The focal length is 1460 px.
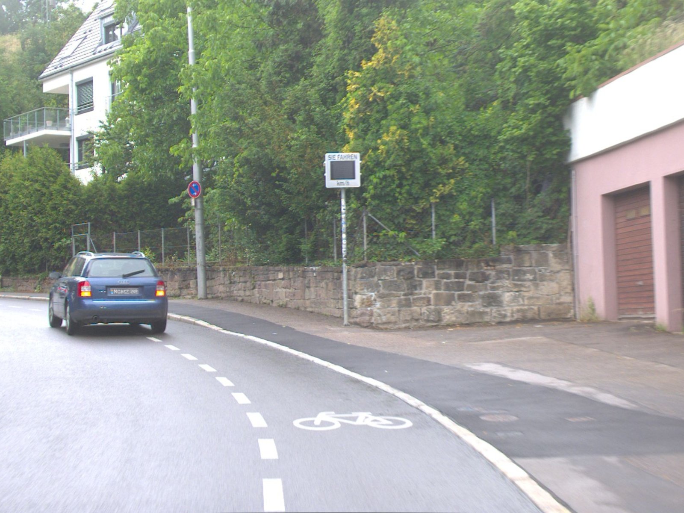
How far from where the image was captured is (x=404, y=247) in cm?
2692

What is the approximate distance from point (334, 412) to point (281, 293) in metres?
18.8

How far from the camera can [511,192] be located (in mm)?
27503

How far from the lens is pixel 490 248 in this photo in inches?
1052

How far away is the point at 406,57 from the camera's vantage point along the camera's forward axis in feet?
88.5

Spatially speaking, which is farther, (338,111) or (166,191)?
(166,191)

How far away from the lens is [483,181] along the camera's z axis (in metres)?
27.2

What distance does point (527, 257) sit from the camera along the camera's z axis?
26.5 meters

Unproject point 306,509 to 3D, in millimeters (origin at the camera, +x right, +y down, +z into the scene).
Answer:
(-204, 1443, 8411)

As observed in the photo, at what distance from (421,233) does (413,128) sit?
6.72ft

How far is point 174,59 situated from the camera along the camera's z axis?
44.8 metres

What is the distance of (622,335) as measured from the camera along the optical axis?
70.6 feet

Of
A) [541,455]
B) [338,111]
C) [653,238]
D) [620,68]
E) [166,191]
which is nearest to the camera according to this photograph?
[541,455]

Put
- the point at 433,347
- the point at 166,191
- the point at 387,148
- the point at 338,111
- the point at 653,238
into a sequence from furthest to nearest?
the point at 166,191 > the point at 338,111 > the point at 387,148 > the point at 653,238 > the point at 433,347

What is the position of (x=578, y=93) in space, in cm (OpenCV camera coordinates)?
(417, -286, 2588)

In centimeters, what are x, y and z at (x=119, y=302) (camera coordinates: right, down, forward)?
(-371, 75, 2442)

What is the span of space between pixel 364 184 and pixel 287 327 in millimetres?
2935

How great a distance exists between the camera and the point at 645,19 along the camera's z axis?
25.5m

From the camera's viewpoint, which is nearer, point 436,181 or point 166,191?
point 436,181

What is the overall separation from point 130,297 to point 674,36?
387 inches

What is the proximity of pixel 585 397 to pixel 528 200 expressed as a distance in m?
14.2

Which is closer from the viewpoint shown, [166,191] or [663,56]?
[663,56]

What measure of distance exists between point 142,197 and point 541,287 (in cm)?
2305
